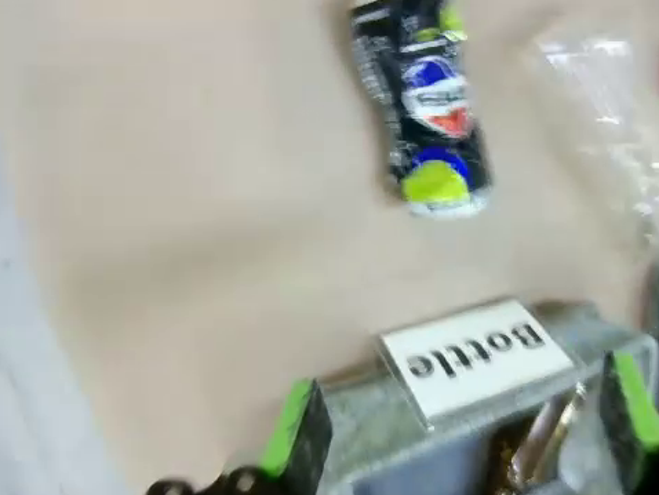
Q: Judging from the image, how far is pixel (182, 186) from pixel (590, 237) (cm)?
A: 31.9
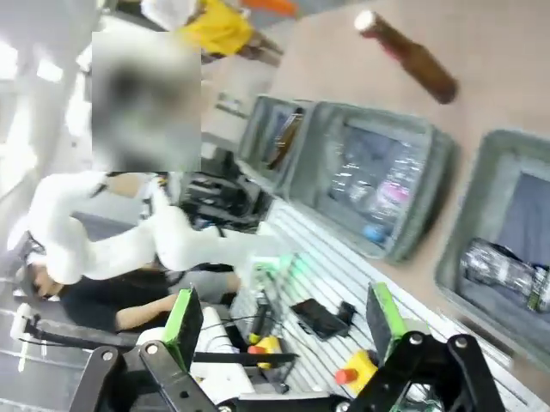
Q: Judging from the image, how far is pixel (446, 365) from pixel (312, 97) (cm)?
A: 80.0
